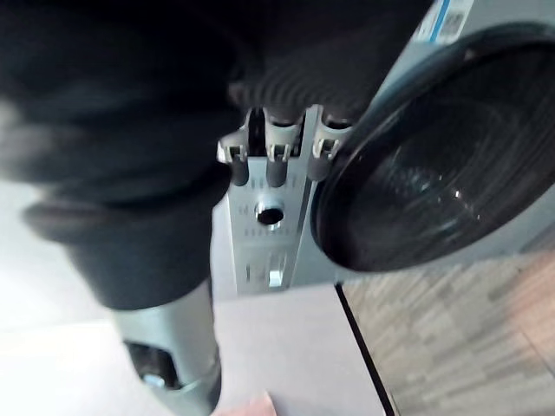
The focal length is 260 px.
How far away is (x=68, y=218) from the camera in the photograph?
0.148 feet

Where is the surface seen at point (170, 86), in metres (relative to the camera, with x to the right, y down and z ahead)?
(-0.015, -0.021, 0.041)

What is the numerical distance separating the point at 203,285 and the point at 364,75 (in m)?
0.063

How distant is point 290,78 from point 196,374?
3.18 inches

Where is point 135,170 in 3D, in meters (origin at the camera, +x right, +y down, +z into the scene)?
(-0.024, -0.009, 0.046)

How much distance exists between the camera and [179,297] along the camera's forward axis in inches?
2.40

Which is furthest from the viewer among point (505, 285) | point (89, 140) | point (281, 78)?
point (505, 285)

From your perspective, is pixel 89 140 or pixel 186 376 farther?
pixel 186 376

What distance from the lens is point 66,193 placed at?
0.043m

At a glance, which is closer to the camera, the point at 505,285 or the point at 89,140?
the point at 89,140

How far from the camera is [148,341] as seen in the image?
0.207 feet

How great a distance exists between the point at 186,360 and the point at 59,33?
71 mm

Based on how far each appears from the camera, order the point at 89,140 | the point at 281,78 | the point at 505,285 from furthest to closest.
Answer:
the point at 505,285, the point at 281,78, the point at 89,140

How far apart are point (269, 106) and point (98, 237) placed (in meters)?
0.050

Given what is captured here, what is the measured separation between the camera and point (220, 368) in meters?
0.093

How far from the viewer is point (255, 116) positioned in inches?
6.78

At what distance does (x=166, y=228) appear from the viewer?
0.054 meters

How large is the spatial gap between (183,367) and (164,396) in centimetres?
1.4

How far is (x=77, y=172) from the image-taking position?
1.62 inches

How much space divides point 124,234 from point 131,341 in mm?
29

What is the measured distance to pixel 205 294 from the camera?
0.067 meters

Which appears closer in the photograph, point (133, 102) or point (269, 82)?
point (133, 102)

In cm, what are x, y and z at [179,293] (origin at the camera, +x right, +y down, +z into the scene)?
(-2.1, 1.7, 6.1)
